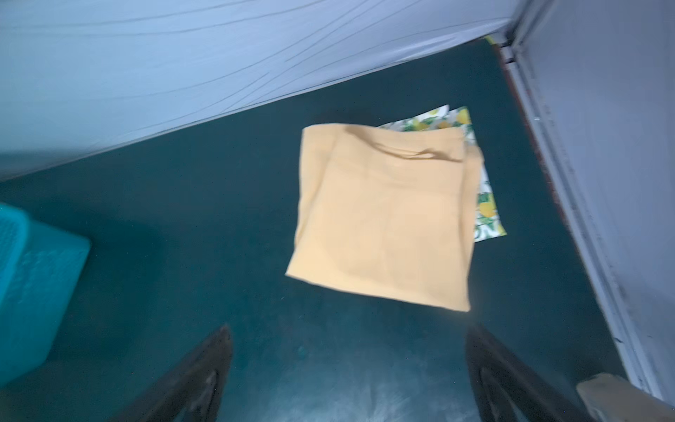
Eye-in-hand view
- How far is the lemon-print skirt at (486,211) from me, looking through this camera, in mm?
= 326
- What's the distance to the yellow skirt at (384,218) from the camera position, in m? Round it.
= 0.32
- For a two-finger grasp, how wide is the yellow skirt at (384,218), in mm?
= 236
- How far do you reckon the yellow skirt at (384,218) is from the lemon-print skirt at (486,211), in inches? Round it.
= 6
